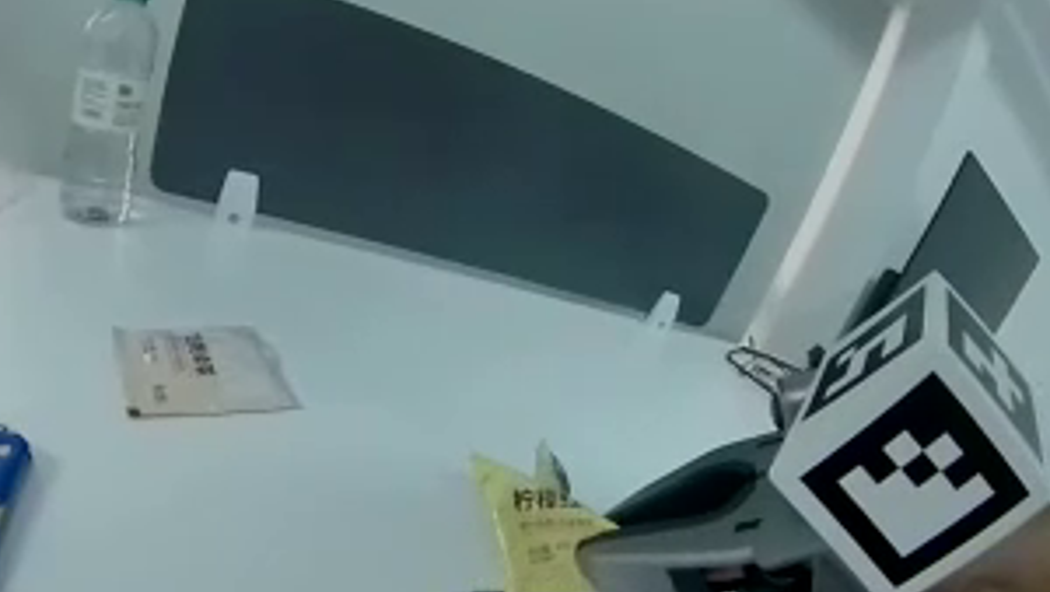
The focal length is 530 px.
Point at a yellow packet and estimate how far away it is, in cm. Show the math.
Pixel: (530, 513)
Edges: (496, 536), (590, 511)
Apparent span = sqrt((590 - 496)^2 + (536 - 511)^2) = 97 px
Real span: about 4.9 cm
Depth = focal length * real span / apparent span = 530 * 4.9 / 97 = 26.8 cm
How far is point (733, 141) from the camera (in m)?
0.996
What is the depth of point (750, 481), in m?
0.219
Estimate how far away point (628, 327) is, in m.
0.713
